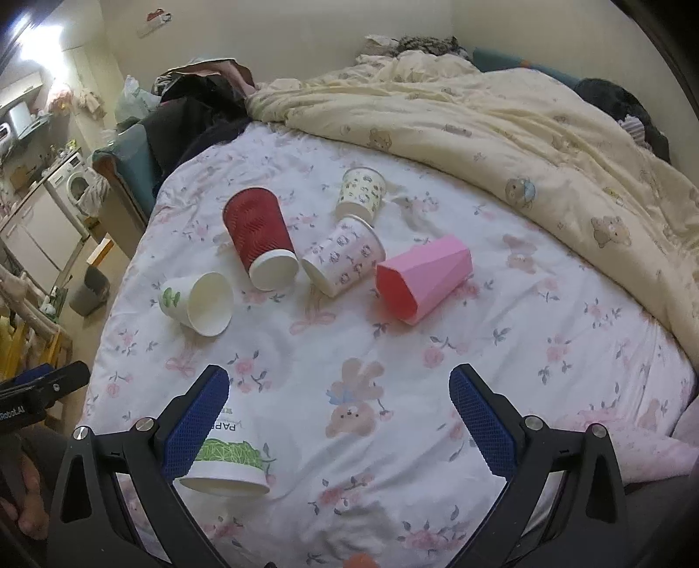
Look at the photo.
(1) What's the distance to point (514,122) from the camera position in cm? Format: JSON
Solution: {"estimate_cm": 41.8}
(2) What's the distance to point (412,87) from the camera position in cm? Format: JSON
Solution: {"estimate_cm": 61.2}
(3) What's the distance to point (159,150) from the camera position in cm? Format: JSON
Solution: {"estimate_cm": 52.9}
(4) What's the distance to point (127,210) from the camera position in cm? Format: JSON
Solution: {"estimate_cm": 49.7}
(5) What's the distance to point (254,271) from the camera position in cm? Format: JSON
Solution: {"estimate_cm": 28.6}
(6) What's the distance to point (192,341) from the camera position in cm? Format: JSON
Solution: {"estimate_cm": 28.8}
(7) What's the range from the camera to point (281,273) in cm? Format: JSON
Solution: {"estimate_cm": 30.7}
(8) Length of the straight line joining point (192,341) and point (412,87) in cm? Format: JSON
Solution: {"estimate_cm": 84.2}
